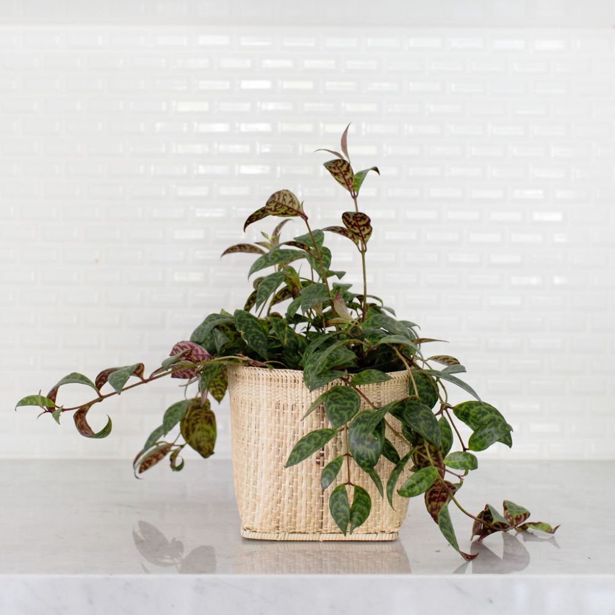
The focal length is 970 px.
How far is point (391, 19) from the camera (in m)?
1.22
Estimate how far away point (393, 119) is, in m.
1.25
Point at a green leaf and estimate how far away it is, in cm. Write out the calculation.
Position in the image: (453, 381)
Edges: (421, 369), (480, 398)
Span in pixels = sqrt((480 - 421)^2 + (398 - 369)^2) = 66 px
Actual span ≈ 5.8 cm
Depth = focal length * actual span / span in pixels = 970 * 5.8 / 66 = 85.2 cm
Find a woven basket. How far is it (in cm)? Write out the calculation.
Position in the image: (298, 483)
Edges: (229, 366), (358, 539)
Span in pixels = sqrt((358 - 229)^2 + (539 - 366)^2) = 216 px
Actual span ≈ 20.6 cm
Depth = focal length * actual span / span in pixels = 970 * 20.6 / 216 = 92.5 cm
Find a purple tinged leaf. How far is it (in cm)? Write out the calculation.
Position in the image: (243, 249)
Edges: (220, 254), (262, 248)
Span in pixels = sqrt((262 - 220)^2 + (254 - 248)^2) = 42 px
Actual span ≈ 4.5 cm
Depth = focal length * actual span / span in pixels = 970 * 4.5 / 42 = 103.9 cm
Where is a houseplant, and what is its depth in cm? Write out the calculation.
Position in the image: (326, 385)
Edges: (205, 322), (555, 529)
Span in pixels = sqrt((555 - 205)^2 + (529 - 322)^2) = 407 px
Actual span ≈ 38.0 cm
Depth = focal length * actual span / span in pixels = 970 * 38.0 / 407 = 90.6 cm
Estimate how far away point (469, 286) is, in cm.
125.6
